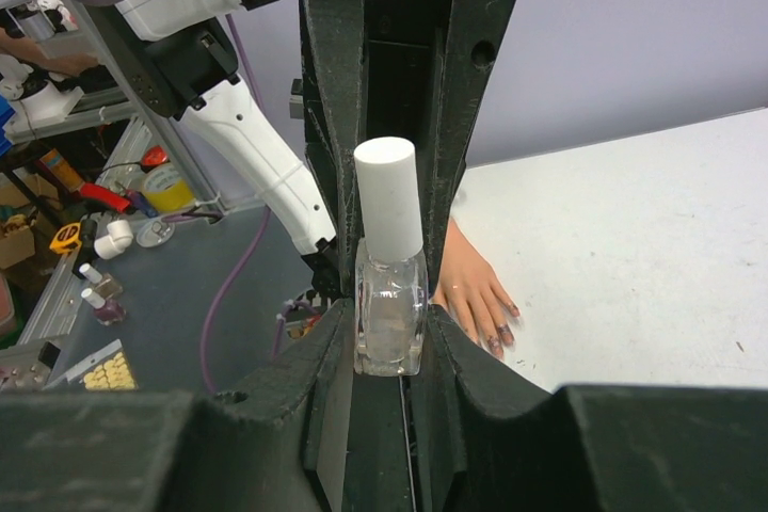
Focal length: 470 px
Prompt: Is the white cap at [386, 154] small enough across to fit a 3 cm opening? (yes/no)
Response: yes

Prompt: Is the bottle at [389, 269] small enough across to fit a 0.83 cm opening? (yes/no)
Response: no

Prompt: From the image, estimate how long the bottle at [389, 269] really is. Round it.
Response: 7 cm

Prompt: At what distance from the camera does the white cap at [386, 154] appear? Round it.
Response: 13 cm

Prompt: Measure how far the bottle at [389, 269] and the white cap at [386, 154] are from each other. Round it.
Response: 3 cm

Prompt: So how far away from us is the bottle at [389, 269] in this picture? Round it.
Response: 14 cm

